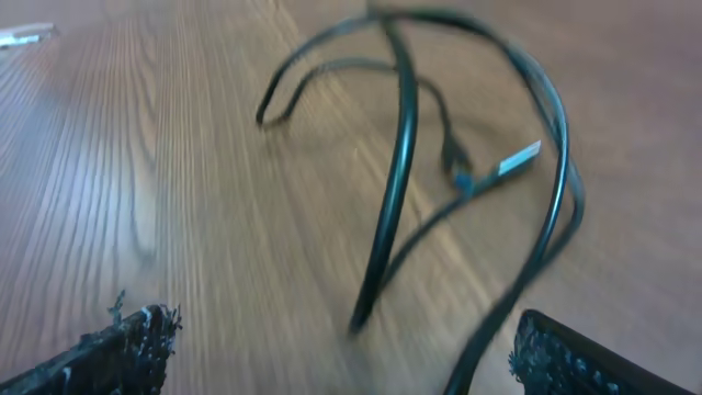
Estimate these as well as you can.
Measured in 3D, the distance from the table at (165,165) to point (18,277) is 110 mm.
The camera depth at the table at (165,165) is 270 mm.
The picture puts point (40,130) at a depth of 332 mm.
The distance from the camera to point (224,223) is 222 mm.
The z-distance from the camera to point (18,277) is 214 mm.
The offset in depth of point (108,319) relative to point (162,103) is -148 mm.
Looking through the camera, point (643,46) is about 301 mm away.
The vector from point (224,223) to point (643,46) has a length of 369 mm.
